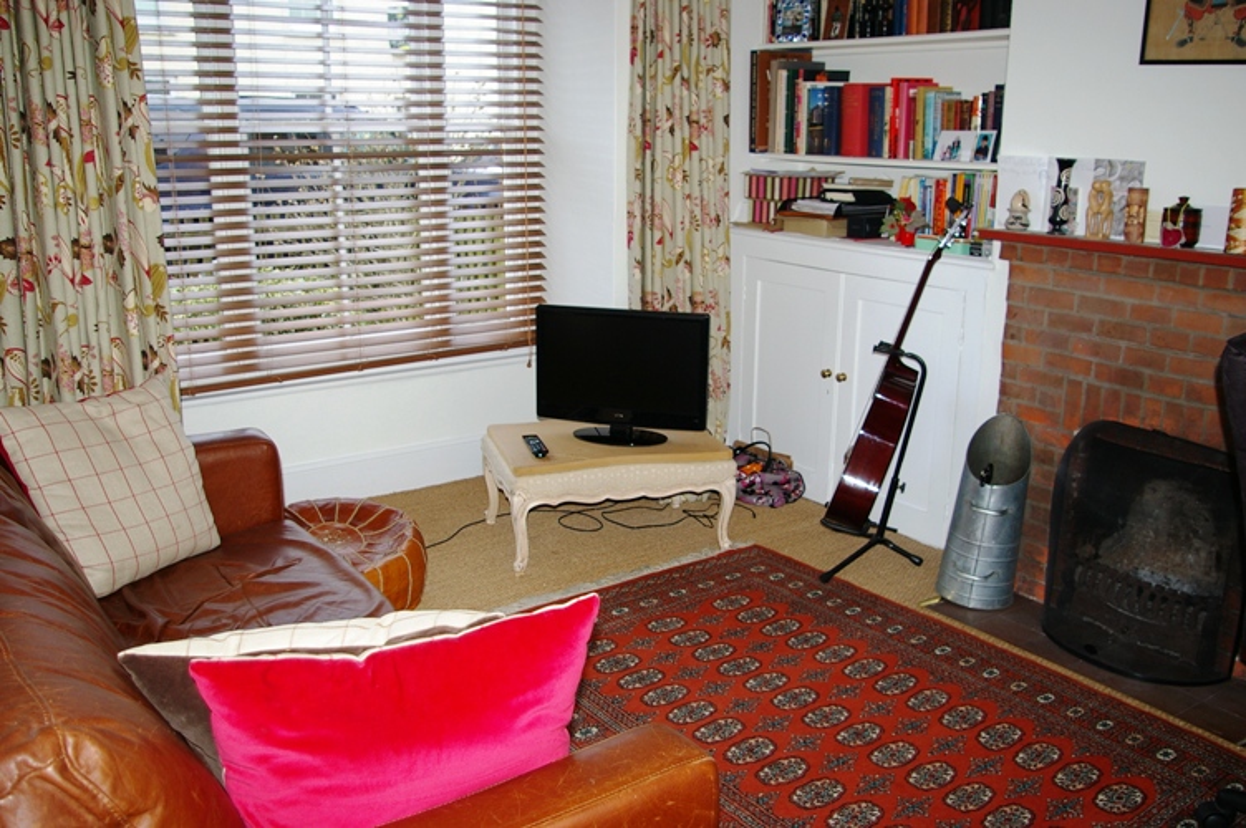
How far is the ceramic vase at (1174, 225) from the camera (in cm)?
257.0
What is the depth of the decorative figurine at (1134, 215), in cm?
259.2
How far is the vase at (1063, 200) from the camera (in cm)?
274.5
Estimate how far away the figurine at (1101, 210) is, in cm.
266.4
